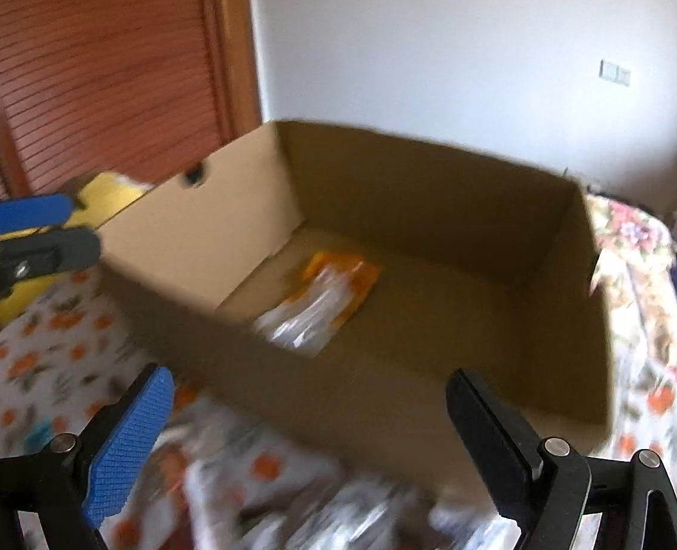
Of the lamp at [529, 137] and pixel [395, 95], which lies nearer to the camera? The camera can't see the lamp from here.
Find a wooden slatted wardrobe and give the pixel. [81, 38]
